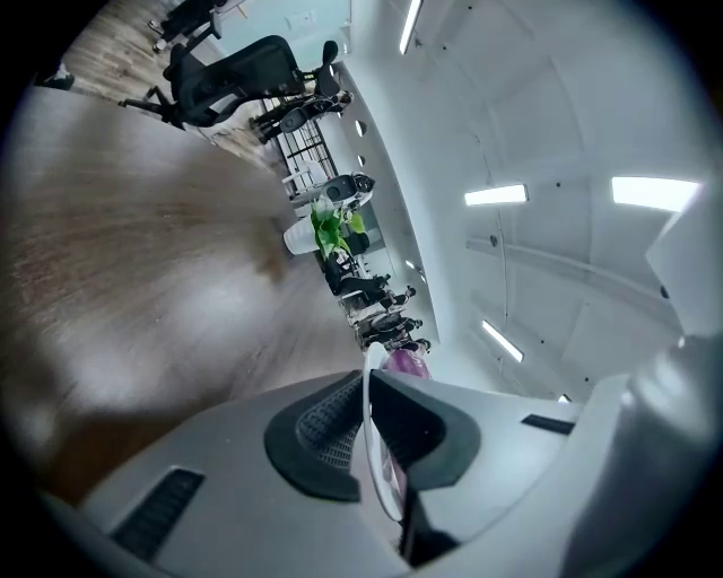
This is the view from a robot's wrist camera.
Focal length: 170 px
(1) i need the depth for the point at (x=288, y=290)
Answer in centimeters. Return JSON.
Solution: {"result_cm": 40}
(2) What depth does the camera see the point at (x=446, y=297) at (centimeters)? Return JSON.
Solution: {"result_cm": 451}
(3) What depth does the camera see the point at (x=278, y=298) at (centimeters)? Return JSON.
Solution: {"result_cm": 35}
(4) For the point at (x=314, y=260) and the point at (x=502, y=329), which is farther from the camera? Return JSON.
Solution: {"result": "point at (x=502, y=329)"}
(5) Does the point at (x=299, y=356) fall at a range of less than 60 cm from the camera? Return JSON.
Solution: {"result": true}
(6) Give me the depth of the point at (x=359, y=243). Answer in centimeters. Return JSON.
Solution: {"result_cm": 343}
(7) How far would I have to move to get from the point at (x=446, y=297) to the point at (x=288, y=290) in a straight line (centimeters)? Return JSON.
Solution: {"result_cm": 482}
(8) dist the point at (x=502, y=329) to the point at (x=278, y=298) (centimeters)? Return JSON.
Solution: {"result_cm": 471}
